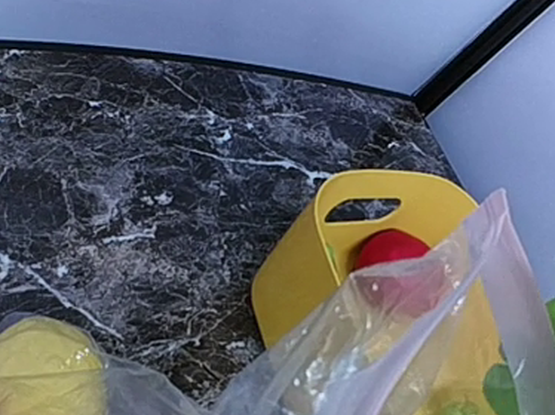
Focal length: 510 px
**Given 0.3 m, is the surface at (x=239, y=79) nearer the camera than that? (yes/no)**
No.

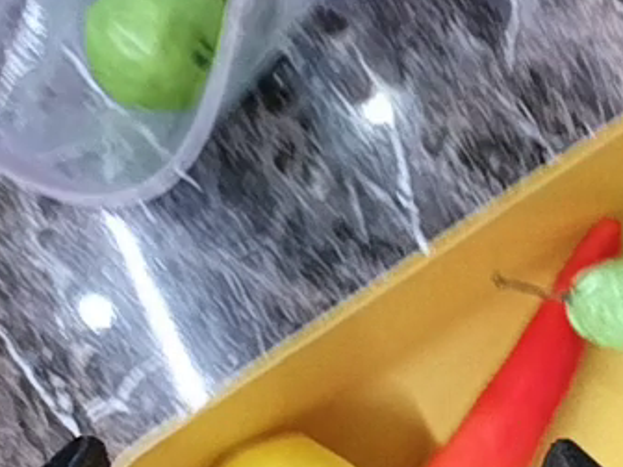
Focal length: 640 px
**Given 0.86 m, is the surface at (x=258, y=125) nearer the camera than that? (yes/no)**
Yes.

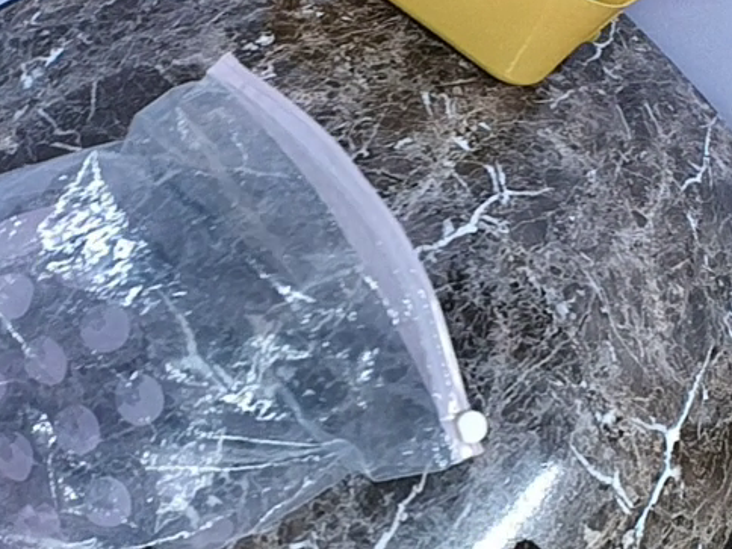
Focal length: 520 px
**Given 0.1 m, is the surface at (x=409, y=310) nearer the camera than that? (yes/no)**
No.

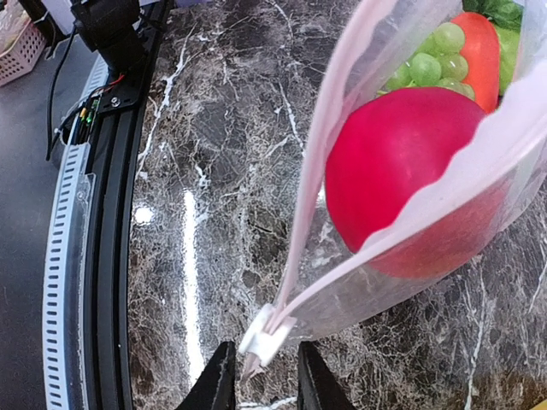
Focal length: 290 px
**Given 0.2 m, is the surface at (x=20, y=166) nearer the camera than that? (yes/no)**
No.

